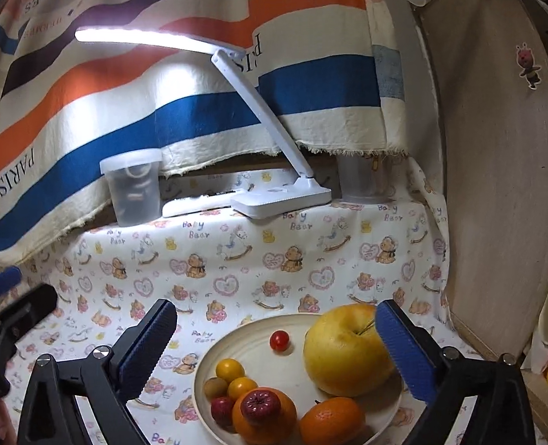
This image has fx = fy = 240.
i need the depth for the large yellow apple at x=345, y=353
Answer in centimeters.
~15.5 cm
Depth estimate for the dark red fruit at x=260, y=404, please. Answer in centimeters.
~12.2 cm
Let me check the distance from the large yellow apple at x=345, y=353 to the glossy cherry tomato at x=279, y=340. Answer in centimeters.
~10.0 cm
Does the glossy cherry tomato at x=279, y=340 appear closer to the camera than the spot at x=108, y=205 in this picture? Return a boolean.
true
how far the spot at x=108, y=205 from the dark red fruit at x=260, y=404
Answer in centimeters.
~38.3 cm
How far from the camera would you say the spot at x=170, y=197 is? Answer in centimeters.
~40.6 cm
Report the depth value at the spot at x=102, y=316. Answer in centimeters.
~30.8 cm
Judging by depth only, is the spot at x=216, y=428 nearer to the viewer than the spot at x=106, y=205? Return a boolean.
true
